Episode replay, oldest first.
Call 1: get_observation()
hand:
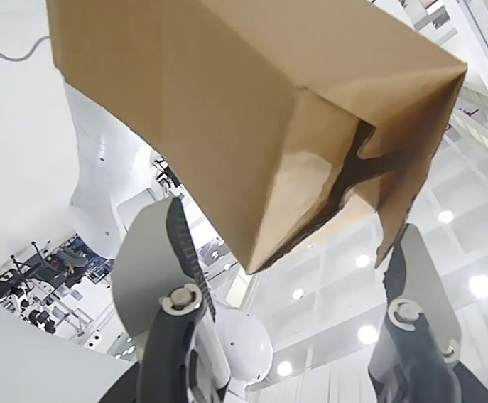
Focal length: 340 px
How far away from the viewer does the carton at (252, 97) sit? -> 10 centimeters
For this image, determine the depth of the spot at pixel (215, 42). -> 11 centimeters
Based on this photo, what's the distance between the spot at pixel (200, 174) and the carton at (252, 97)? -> 5 centimeters
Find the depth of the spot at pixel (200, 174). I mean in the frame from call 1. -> 14 centimeters
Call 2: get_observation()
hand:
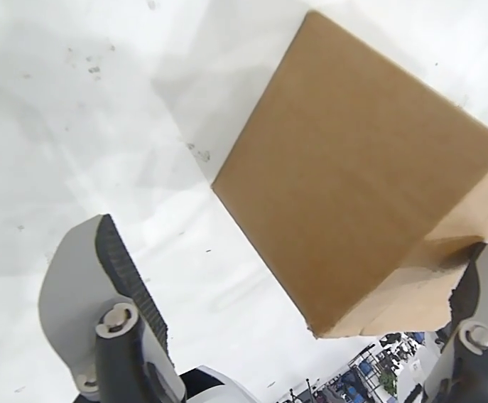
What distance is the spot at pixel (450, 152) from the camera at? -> 8 centimeters
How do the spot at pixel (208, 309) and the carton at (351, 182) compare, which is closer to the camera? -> the carton at (351, 182)
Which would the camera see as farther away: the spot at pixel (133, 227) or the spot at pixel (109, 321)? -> the spot at pixel (133, 227)
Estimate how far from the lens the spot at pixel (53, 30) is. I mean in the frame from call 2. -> 9 centimeters
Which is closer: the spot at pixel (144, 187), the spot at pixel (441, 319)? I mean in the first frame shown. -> the spot at pixel (441, 319)
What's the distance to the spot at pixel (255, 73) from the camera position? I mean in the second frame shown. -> 13 centimeters
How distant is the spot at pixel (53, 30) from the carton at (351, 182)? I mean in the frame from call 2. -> 9 centimeters
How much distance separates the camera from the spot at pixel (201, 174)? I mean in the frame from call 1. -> 14 centimeters
